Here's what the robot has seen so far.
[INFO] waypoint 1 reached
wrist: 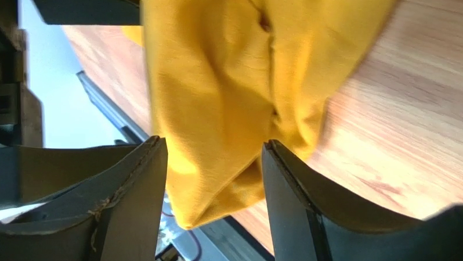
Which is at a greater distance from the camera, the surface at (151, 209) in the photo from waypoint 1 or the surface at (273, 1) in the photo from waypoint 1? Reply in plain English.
The surface at (273, 1) in the photo from waypoint 1.
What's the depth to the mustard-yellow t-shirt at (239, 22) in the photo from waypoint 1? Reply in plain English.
Maybe 159 millimetres.
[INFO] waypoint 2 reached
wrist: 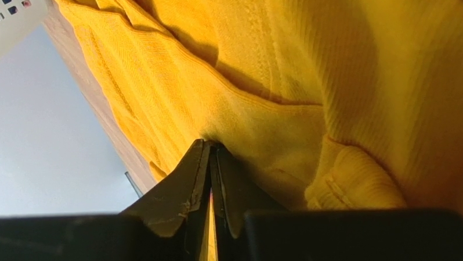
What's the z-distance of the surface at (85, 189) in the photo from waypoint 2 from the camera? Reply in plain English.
Roughly 913 millimetres.
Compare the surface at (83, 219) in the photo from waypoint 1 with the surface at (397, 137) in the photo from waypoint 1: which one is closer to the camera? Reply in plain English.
The surface at (83, 219) in the photo from waypoint 1 is closer.
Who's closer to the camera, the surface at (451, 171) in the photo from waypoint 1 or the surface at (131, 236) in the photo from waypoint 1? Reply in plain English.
The closer one is the surface at (131, 236) in the photo from waypoint 1.
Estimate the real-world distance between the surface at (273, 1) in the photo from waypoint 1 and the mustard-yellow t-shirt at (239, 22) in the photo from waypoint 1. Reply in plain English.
It comes to 18 millimetres.
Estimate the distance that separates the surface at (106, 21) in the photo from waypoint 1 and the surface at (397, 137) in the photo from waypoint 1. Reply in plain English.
Best guess: 183 millimetres.
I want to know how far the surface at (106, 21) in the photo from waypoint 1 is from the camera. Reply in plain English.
Somewhere near 233 millimetres.
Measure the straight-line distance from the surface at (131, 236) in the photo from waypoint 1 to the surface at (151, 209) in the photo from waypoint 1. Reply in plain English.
27 millimetres
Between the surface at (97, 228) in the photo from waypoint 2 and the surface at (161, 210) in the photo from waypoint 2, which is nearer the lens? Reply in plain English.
The surface at (97, 228) in the photo from waypoint 2 is closer to the camera.
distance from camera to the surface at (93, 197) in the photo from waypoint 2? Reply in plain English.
Close to 937 millimetres.
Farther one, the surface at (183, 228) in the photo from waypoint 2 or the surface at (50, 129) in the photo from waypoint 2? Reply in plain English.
The surface at (50, 129) in the photo from waypoint 2, it's more distant.
